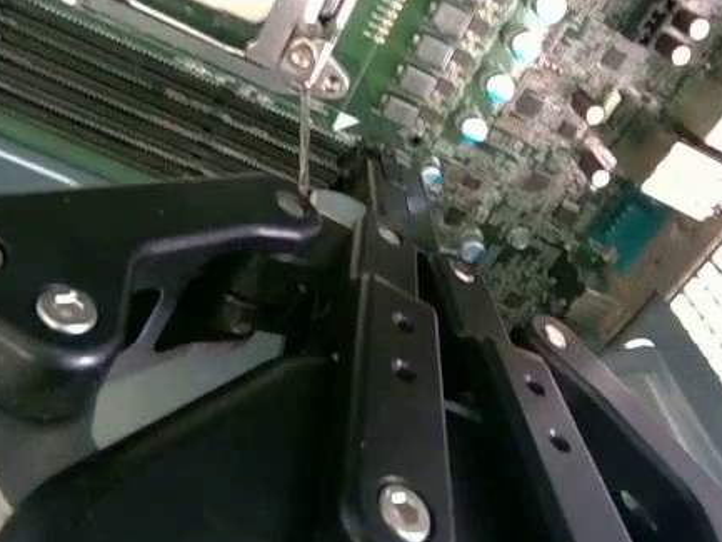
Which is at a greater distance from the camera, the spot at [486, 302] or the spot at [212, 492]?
The more distant is the spot at [486, 302].
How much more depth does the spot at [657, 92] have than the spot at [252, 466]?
The spot at [657, 92] is farther by 13.4 cm.
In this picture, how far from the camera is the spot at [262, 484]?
Depth: 7.1 cm.
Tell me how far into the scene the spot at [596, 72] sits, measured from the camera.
Roughly 20.3 cm.
